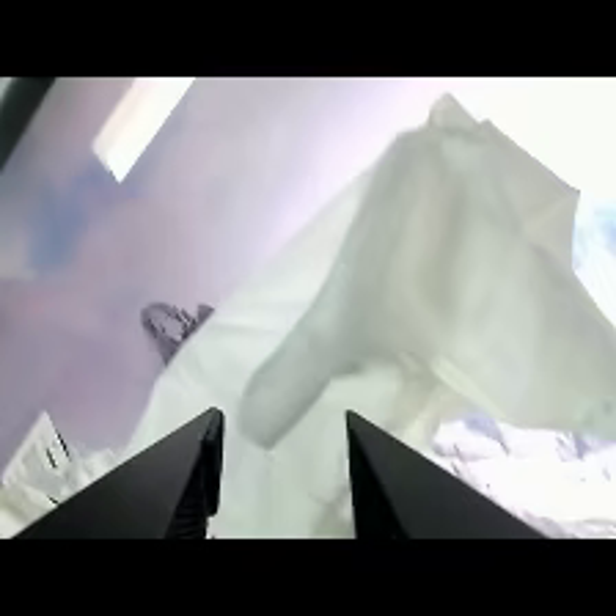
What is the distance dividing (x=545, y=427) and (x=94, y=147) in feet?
1.36

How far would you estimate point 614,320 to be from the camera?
0.919 feet

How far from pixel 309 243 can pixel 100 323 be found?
0.724 feet

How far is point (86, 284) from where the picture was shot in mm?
536

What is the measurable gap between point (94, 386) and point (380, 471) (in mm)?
417

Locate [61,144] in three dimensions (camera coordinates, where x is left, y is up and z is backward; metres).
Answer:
(0.183, 0.176, -0.560)

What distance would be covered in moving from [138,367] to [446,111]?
290 mm

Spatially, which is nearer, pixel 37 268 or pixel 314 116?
pixel 314 116

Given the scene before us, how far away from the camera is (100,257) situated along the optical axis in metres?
0.53

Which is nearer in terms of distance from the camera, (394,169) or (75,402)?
(394,169)

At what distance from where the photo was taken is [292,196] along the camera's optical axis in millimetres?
402

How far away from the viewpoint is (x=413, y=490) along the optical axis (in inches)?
5.42

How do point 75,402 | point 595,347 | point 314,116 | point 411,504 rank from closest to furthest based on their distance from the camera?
point 411,504 → point 595,347 → point 314,116 → point 75,402

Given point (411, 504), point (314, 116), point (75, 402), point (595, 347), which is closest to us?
point (411, 504)

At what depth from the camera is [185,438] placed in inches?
6.95

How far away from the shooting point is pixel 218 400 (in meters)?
0.42

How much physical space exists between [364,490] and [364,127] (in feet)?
0.86

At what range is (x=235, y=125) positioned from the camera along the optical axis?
43.0cm

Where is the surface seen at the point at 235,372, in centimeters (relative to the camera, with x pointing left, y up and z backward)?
(2.2, -2.0, -41.5)

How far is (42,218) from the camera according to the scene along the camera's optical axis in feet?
1.92

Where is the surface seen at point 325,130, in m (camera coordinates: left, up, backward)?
(-0.036, 0.130, -0.388)

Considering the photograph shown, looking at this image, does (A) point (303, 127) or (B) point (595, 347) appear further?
(A) point (303, 127)
